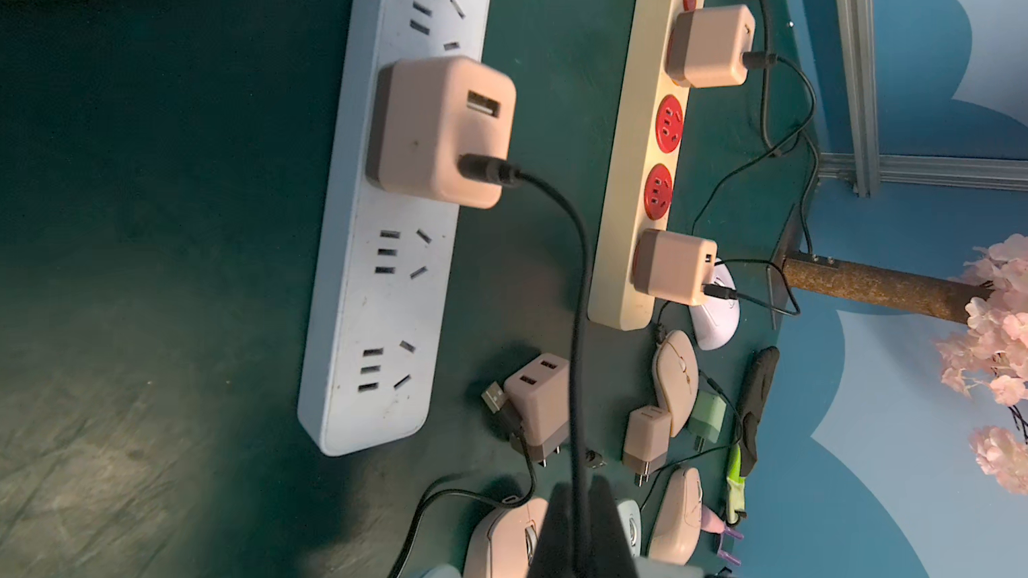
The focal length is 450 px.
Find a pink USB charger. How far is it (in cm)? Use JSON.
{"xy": [441, 131], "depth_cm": 13.0}
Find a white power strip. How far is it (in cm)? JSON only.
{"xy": [396, 282], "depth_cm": 17.2}
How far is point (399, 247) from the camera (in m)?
0.170
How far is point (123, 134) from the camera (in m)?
0.127
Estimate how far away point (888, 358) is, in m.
0.738
